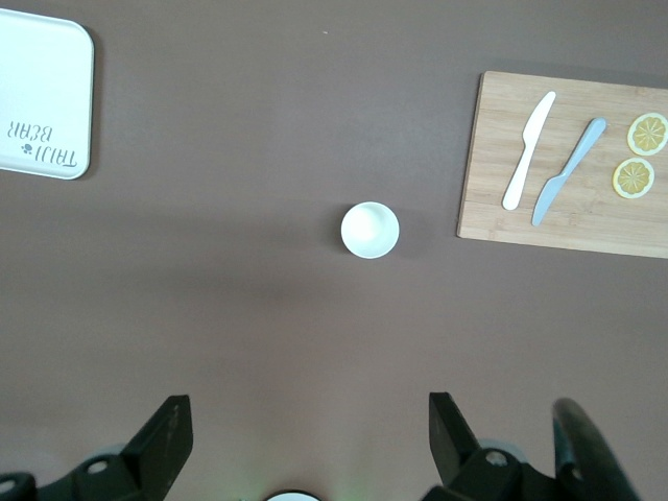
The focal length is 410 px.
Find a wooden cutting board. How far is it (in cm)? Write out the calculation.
Pixel: (588, 218)
Endpoints: (562, 247), (579, 81)
Apparent span = √((579 − 562)² + (247 − 81)²) = 167 px
Real span ≈ 23.8 cm
Distance from the camera = focal length × real span ÷ apparent span = 410 × 23.8 ÷ 167 = 58.4 cm
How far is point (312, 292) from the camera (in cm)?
63.8
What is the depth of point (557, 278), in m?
0.630
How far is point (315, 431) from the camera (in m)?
0.683
